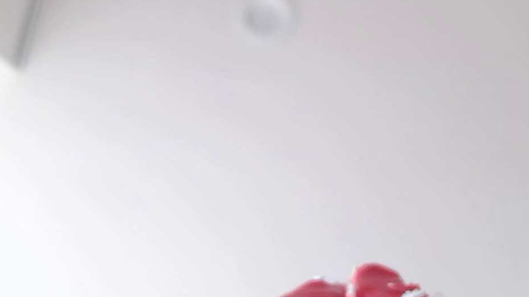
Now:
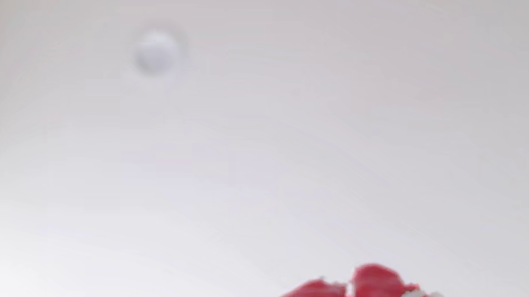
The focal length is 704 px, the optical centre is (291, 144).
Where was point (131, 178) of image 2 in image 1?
[195, 117]
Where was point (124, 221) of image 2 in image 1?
[171, 153]
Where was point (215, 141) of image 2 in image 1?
[286, 116]
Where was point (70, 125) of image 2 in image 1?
[158, 44]
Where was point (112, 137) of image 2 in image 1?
[193, 72]
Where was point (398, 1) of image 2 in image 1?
[504, 62]
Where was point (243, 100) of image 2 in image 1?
[328, 90]
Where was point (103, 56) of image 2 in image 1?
out of view
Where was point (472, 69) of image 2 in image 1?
out of view
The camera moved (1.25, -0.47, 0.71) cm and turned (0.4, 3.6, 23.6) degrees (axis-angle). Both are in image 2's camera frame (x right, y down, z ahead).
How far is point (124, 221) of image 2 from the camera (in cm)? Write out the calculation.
Same point in image 1: (171, 153)
Lens distortion: too large to triangulate
Depth by eye ~ 48.2 cm
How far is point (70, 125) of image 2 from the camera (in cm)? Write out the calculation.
Same point in image 1: (158, 44)
Lens distortion: too large to triangulate
Depth by eye ~ 49.8 cm
